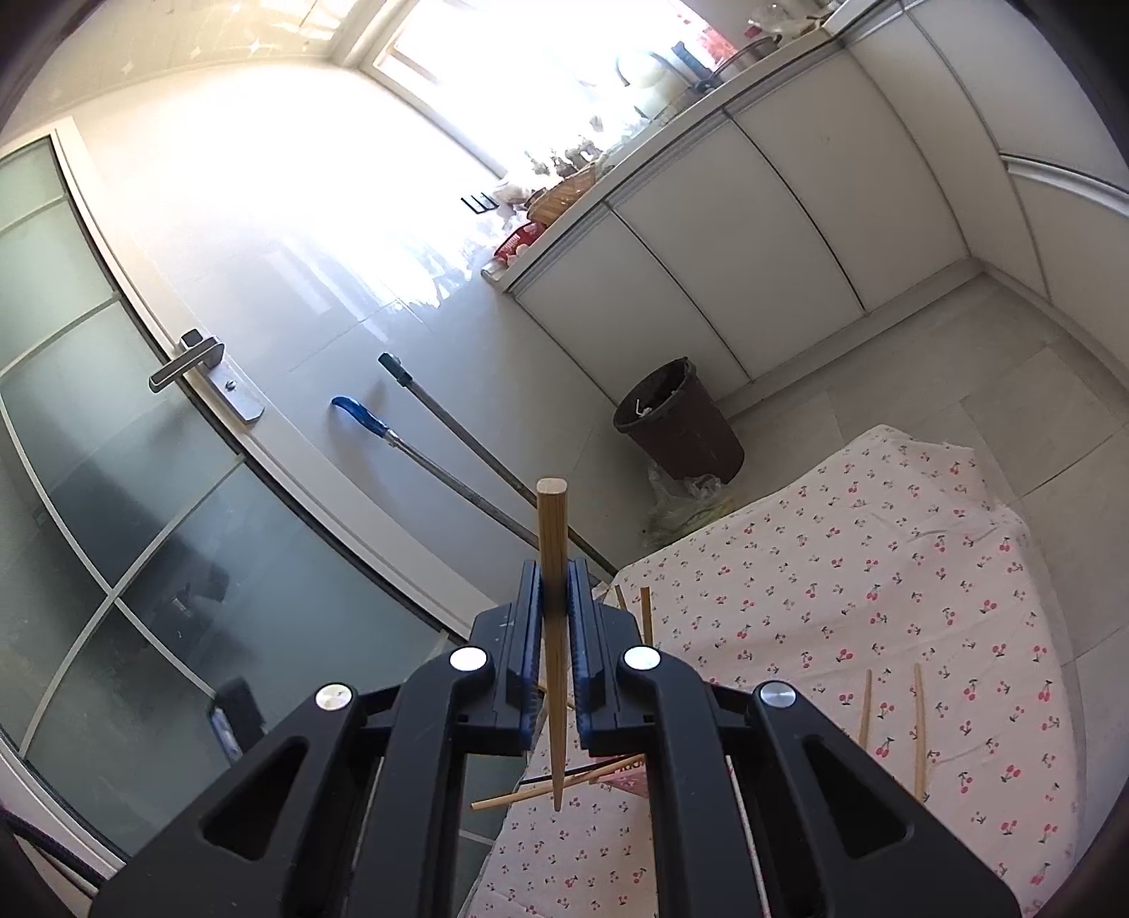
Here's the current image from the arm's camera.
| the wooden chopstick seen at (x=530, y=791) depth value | 11 in |
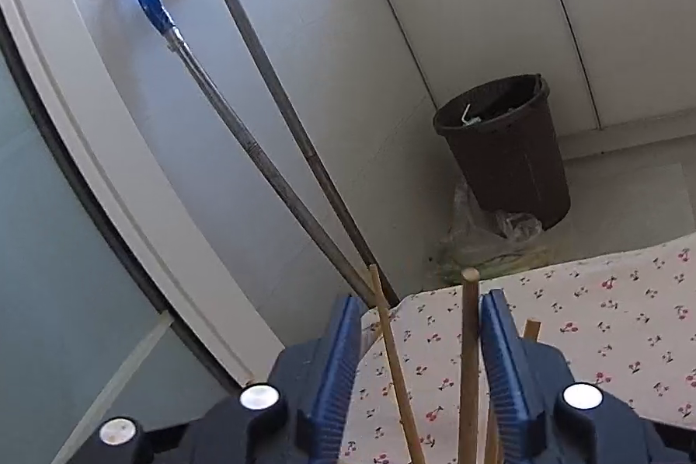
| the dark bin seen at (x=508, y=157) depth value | 37 in |
